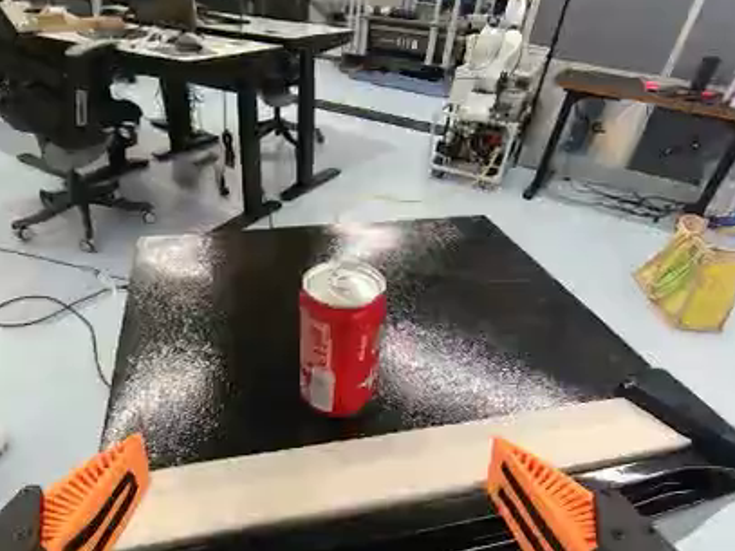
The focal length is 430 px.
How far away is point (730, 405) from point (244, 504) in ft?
6.283

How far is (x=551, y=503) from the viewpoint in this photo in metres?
0.132

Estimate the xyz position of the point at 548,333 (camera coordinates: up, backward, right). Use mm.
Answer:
(-58, -436, 173)

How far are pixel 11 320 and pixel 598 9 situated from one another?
11.560ft

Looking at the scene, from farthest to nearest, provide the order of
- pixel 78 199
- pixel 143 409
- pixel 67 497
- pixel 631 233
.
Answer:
pixel 631 233, pixel 78 199, pixel 143 409, pixel 67 497

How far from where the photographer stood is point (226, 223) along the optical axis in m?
2.287

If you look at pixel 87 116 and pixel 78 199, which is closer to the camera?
pixel 87 116

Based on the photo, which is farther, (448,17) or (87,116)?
(448,17)

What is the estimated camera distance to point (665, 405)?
0.353 m

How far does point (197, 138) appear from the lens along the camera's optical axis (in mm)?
3343

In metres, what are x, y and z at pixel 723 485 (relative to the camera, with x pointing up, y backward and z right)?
(-0.155, -0.321, 0.262)

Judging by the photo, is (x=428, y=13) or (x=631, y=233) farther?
(x=428, y=13)

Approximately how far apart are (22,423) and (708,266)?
2.515 metres

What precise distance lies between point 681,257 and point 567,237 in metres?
0.619

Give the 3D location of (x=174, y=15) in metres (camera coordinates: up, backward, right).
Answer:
(1.114, -2.004, -0.845)

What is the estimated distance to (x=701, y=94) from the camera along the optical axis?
2.763m

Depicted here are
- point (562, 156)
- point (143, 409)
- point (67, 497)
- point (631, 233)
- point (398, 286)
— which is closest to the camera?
point (67, 497)

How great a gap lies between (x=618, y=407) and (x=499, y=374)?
9.4 centimetres

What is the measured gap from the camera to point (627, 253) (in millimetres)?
2512

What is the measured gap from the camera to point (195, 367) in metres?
0.342

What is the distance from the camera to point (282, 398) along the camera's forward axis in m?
0.326

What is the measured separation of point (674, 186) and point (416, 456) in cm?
346.0

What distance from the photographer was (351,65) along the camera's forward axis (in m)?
5.711
